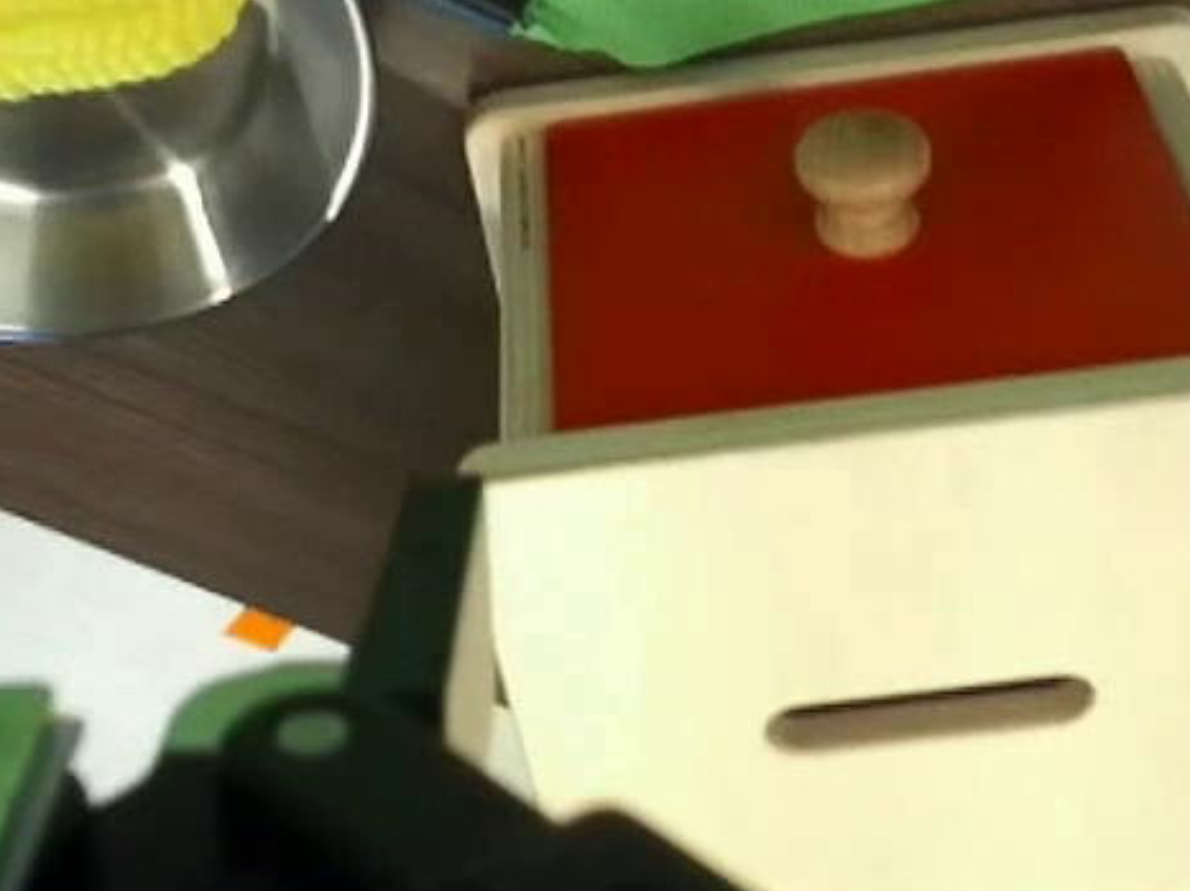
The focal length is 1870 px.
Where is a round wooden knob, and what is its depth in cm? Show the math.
Position in the image: (866, 185)
Opposite edges: (863, 111), (863, 256)
Apparent size = 256 - 111 = 145 px
Physical size ~ 2.6 cm
Depth = focal length * physical size / apparent size = 1870 * 2.6 / 145 = 33.5 cm
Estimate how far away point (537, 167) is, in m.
0.371
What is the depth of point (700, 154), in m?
0.365
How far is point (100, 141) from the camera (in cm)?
37.9
